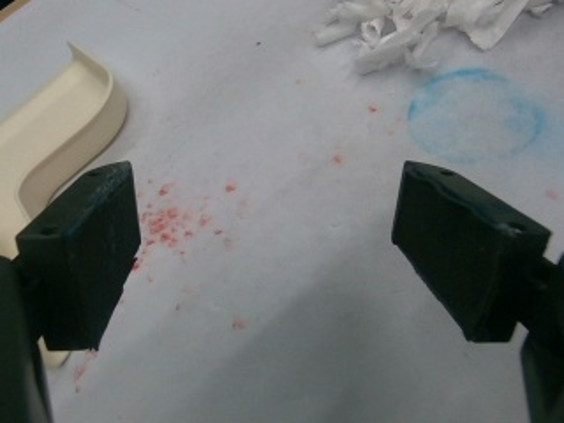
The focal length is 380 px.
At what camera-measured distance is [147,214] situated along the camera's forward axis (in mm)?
163

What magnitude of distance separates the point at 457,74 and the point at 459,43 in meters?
0.019

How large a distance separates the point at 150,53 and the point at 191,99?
6.3 cm

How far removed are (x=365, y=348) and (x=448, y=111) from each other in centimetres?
9.8

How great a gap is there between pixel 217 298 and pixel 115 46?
0.203m

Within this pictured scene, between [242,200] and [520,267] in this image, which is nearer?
[520,267]

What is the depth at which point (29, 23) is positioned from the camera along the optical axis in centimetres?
30.8

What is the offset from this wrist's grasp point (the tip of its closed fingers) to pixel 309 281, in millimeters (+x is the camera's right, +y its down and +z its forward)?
(14, 28, 23)

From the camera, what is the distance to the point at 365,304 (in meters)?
0.123

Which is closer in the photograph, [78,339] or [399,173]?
[78,339]

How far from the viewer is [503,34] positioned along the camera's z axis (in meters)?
0.169

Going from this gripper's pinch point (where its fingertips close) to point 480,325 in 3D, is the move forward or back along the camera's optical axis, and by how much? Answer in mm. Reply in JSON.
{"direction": "back", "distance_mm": 27}

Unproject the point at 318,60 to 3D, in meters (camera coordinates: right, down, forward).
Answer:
(0.017, -0.074, 0.191)

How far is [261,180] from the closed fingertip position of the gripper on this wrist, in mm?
52

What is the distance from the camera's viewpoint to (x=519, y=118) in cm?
14.7

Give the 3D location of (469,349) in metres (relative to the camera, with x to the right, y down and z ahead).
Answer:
(0.052, 0.038, 0.111)

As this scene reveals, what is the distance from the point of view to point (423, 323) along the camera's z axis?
0.117m

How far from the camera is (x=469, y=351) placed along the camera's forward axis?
0.362ft

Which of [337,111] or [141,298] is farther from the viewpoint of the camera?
[337,111]

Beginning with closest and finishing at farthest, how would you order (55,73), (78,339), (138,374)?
1. (78,339)
2. (138,374)
3. (55,73)

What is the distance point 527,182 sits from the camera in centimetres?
13.3

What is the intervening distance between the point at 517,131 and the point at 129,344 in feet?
0.520

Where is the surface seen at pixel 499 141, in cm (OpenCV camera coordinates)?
(7.7, -2.5, 14.4)

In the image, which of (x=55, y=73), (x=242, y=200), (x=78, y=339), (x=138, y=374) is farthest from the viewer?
(x=55, y=73)

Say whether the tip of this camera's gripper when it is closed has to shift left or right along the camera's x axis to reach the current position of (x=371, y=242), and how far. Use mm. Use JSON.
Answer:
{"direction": "right", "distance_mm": 35}

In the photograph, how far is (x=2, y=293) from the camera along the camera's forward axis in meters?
0.059

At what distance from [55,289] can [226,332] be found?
6.8 cm
